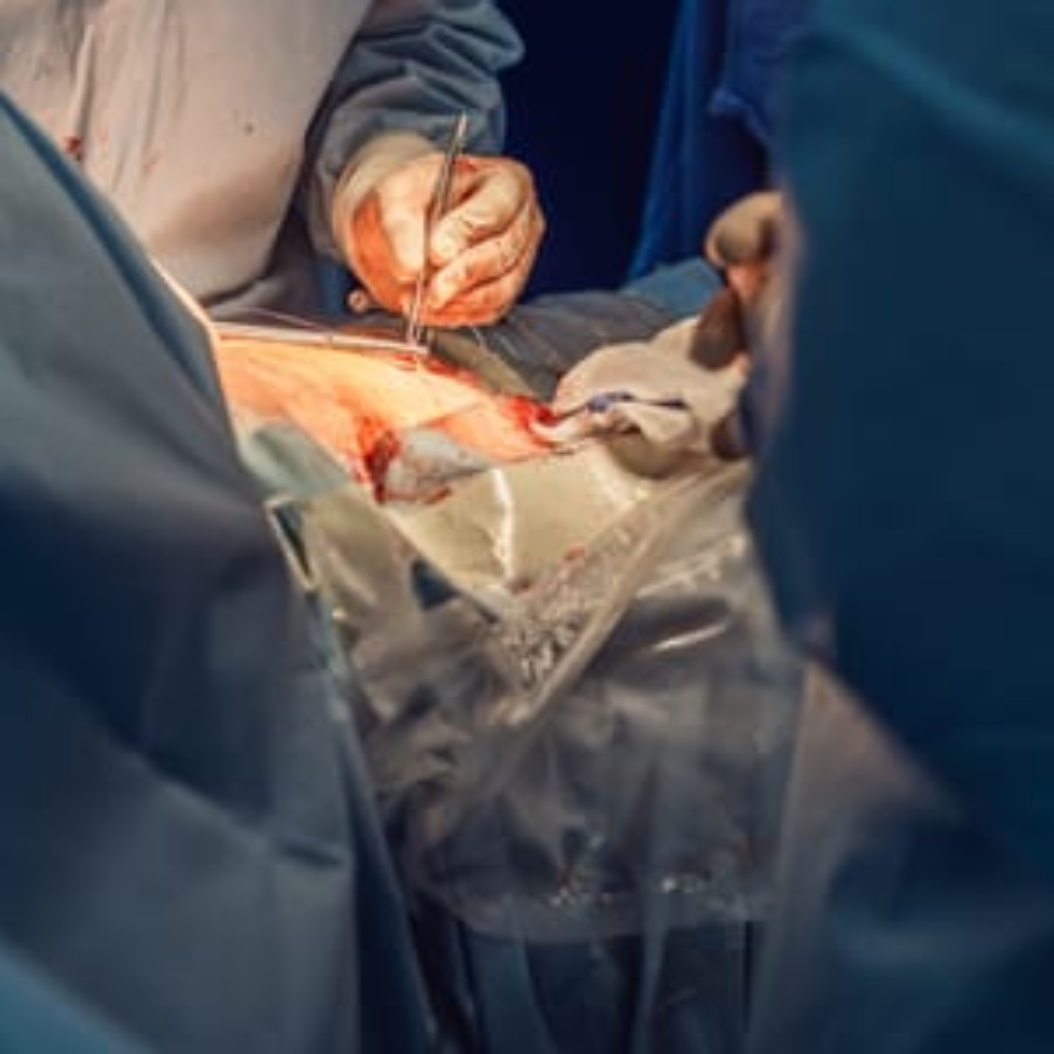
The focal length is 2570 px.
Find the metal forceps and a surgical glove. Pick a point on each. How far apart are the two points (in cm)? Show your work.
Metal forceps: pixel (428, 232), depth ~ 139.7 cm
Surgical glove: pixel (456, 243), depth ~ 139.2 cm
Difference in the image plane ~ 1.6 cm
Depth difference = 139.7 - 139.2 = 0.5 cm
Total distance = sqrt(difference in the image plane**2 + depth difference**2) = sqrt(1.6**2 + 0.5**2) = 1.7 cm
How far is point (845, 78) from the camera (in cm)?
74.0
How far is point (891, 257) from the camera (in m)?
0.739
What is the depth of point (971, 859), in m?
0.811
